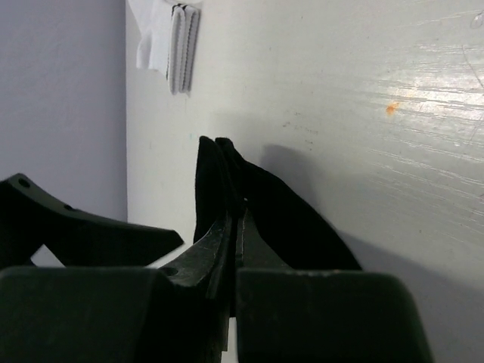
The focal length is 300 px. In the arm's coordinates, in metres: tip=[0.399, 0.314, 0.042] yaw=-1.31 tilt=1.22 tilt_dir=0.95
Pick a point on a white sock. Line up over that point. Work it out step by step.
White sock: pixel (162, 38)
Where the gripper would land: (267, 213)
Error right in the image ≈ -0.198 m
Error up in the image ≈ 0.161 m
Image right, in the arm's axes = (cos(yaw), sin(yaw)) = (cos(-1.31), sin(-1.31)) = (0.258, -0.966)
Image up, in the arm's axes = (-sin(yaw), cos(yaw)) = (0.966, 0.258)
Move = error right × image right + error up × image up = -0.198 × (0.258, -0.966) + 0.161 × (0.966, 0.258) = (0.104, 0.233) m
Target = tip + move = (0.399, 0.314) + (0.104, 0.233) = (0.503, 0.547) m
Distance to move = √(0.104² + 0.233²) = 0.255 m
Lined up to begin with (within 0.02 m)? 0.255 ≥ 0.02, so no
